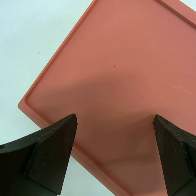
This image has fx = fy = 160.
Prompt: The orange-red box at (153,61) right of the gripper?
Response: Yes.

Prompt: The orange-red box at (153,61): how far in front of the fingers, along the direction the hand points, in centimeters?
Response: Approximately 4.3 centimeters.

